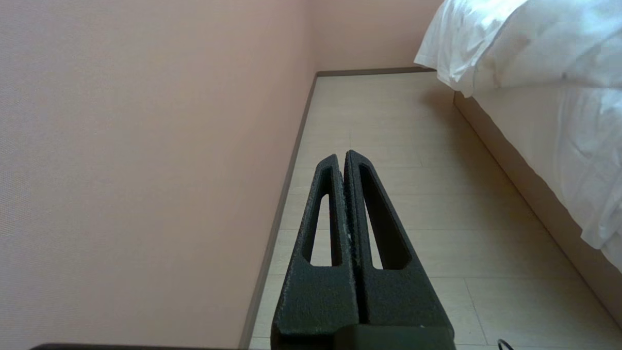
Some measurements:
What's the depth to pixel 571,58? Roughly 68.1 cm
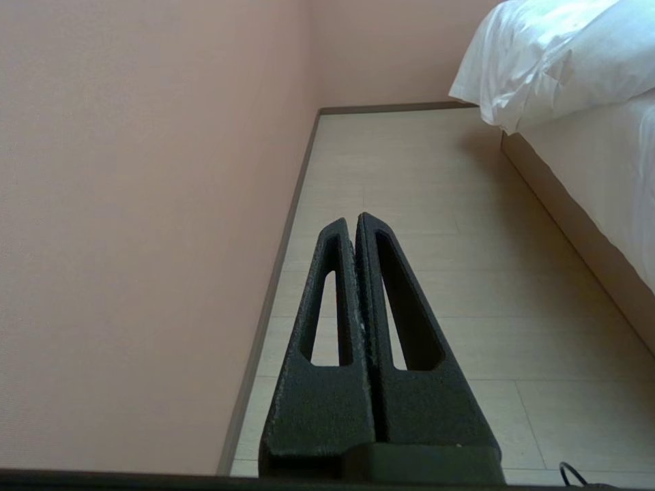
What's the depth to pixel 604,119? Roughly 81.0 cm
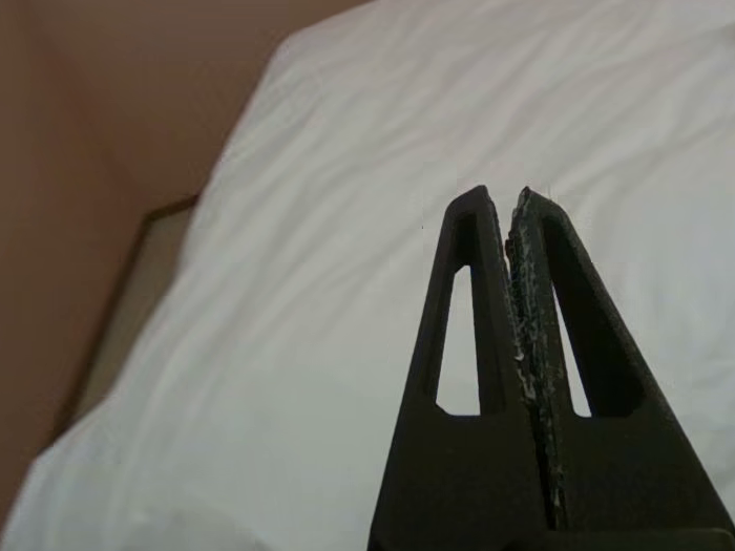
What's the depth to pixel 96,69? Roughly 261.1 cm
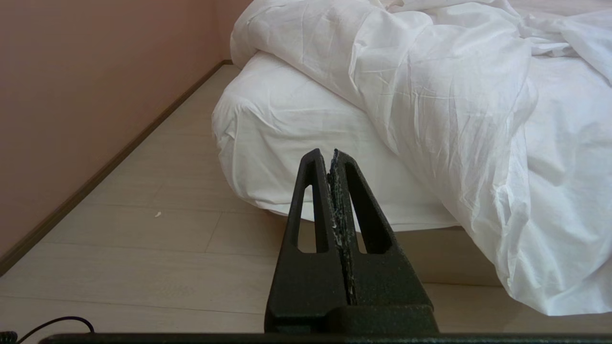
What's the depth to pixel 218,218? Roughly 112.8 cm
